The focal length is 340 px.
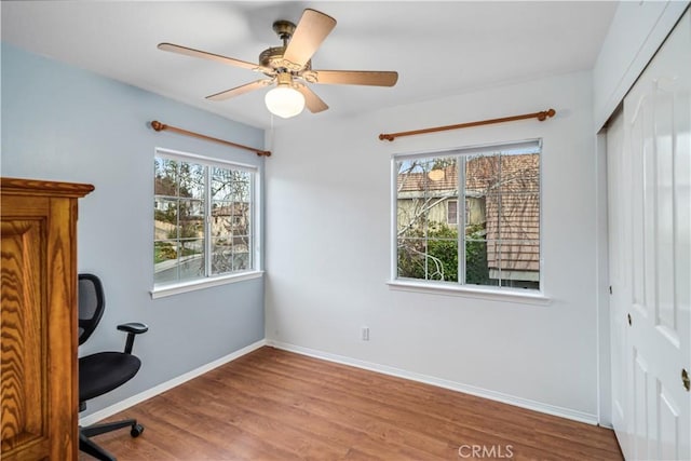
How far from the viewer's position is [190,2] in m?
1.58

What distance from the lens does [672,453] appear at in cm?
119

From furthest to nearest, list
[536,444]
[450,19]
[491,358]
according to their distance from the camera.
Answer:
[491,358] > [536,444] > [450,19]

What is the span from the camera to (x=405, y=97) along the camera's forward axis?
2.79 m

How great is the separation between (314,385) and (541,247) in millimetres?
2092

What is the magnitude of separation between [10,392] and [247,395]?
2148 millimetres

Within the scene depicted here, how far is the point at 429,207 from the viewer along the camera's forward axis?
296 cm

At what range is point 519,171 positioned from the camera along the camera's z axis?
8.47ft

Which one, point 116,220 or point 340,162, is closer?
point 116,220

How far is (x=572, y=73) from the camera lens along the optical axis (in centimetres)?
230

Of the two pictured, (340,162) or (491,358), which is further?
(340,162)

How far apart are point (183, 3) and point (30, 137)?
4.26ft

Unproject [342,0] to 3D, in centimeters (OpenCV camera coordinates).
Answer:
(-1, -108, 157)

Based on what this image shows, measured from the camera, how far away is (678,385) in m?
1.12

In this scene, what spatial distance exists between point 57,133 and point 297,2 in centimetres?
175

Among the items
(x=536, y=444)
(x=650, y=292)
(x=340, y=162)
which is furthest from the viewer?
(x=340, y=162)

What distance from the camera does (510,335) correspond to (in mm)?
2551

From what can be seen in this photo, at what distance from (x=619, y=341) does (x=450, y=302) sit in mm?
1081

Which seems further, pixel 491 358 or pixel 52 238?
pixel 491 358

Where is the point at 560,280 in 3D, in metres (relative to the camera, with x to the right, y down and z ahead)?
(1.53, 0.35, 2.38)

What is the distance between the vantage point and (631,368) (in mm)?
1744

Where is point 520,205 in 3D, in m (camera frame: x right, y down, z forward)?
(1.35, -0.19, 2.58)

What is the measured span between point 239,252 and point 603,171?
10.4ft
